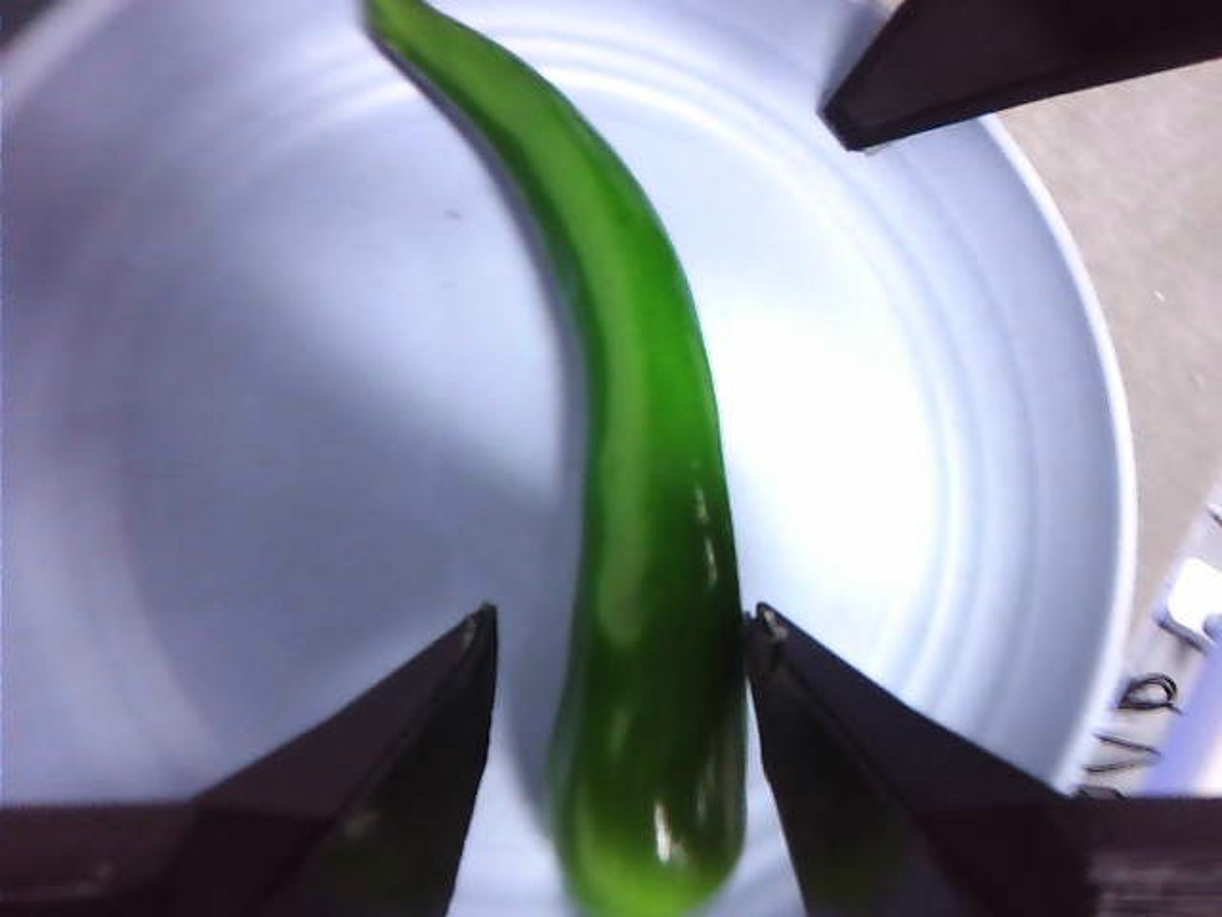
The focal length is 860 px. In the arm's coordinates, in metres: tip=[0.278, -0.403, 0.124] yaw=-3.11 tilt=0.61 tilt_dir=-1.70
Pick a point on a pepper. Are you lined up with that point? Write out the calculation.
Pepper: at (640, 554)
Where the gripper would land if it went straight down: (611, 641)
Error right in the image: about 0.005 m
Error up in the image: about 0.015 m
Image right, in the arm's axes = (cos(yaw), sin(yaw)) = (cos(-3.11), sin(-3.11)) = (-1.000, -0.032)
Image up, in the arm's axes = (-sin(yaw), cos(yaw)) = (0.032, -1.000)
Move = error right * image right + error up * image up = 0.005 * (-1.000, -0.032) + 0.015 * (0.032, -1.000) = (-0.005, -0.015) m
Goal = tip + move = (0.278, -0.403) + (-0.005, -0.015) = (0.273, -0.418) m
Distance to move = sqrt((-0.005)^2 + (-0.015)^2) = 0.016 m
Lined up (within 0.02 m)? 0.016 < 0.02, so yes
